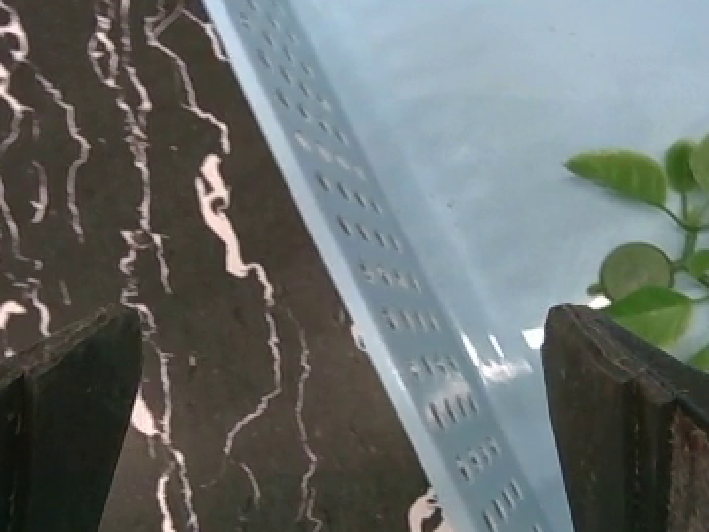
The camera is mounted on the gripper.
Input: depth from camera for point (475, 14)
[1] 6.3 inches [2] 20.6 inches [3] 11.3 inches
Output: 3
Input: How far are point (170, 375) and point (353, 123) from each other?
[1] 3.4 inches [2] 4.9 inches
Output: 2
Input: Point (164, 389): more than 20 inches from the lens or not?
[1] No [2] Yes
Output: 1
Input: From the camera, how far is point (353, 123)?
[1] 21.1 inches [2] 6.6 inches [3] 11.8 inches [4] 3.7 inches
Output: 3
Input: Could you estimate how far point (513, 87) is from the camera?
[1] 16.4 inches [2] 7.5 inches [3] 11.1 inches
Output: 3
